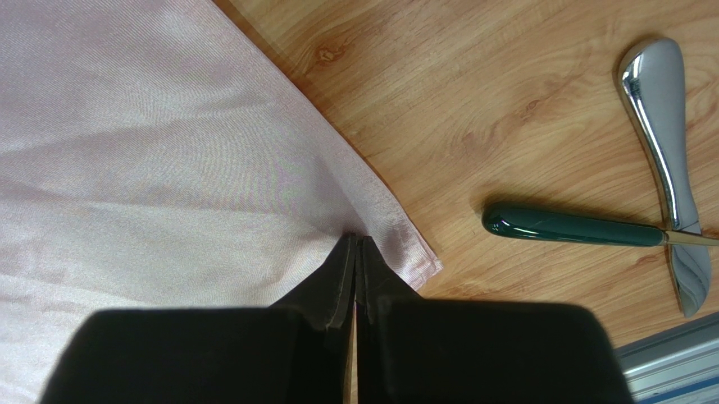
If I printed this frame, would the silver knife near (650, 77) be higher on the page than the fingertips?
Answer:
Yes.
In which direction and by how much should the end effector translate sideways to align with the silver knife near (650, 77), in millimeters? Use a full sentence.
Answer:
I need to move sideways to line up with the silver knife near (650, 77), and the move is 95 mm right.
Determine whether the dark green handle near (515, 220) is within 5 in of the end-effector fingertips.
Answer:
yes
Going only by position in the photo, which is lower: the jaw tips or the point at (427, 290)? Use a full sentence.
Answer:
In the photo, the point at (427, 290) appears lower than the jaw tips.
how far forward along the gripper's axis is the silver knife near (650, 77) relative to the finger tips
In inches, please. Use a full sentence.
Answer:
In the gripper's forward direction, the gap from the tips to the silver knife near (650, 77) measures 0.8 in.
